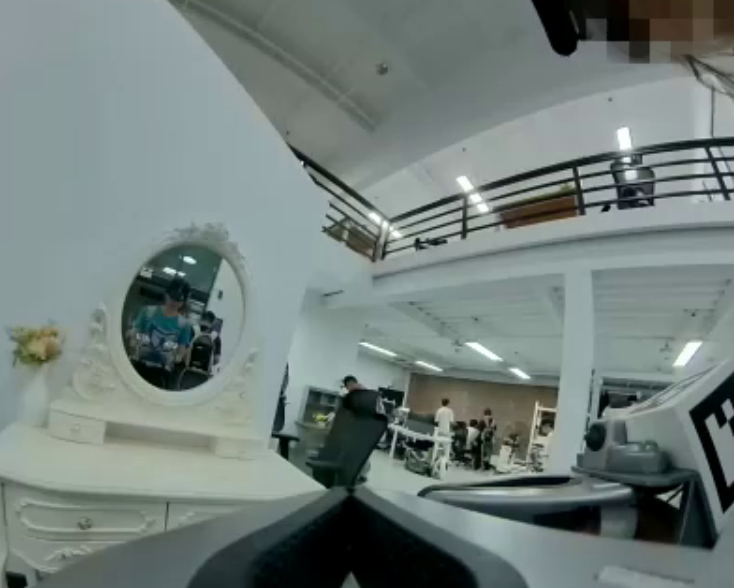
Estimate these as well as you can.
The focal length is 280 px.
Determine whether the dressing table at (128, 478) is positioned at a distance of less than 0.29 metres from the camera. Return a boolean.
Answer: false
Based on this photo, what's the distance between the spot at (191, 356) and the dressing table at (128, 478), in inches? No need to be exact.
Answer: around 21 inches
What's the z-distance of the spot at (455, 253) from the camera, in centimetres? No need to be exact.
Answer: around 290 centimetres
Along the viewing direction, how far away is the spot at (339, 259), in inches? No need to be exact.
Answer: around 135 inches
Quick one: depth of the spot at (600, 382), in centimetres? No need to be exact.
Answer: around 171 centimetres
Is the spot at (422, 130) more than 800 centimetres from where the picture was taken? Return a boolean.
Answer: false
